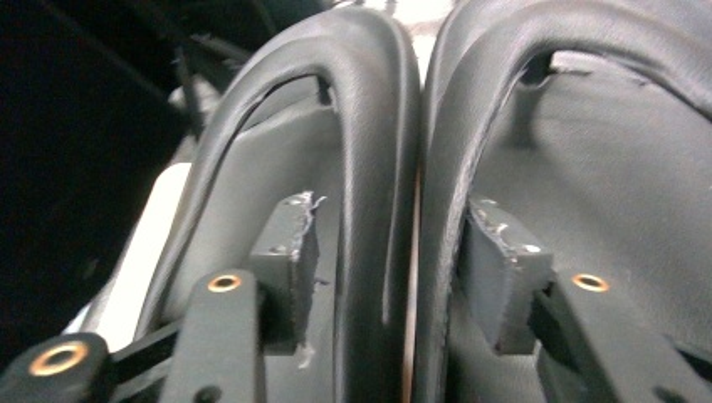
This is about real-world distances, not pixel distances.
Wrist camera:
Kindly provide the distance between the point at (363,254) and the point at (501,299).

about 51 mm

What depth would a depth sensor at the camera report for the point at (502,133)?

about 152 mm

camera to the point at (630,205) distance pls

about 133 mm

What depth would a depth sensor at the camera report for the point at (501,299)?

about 74 mm

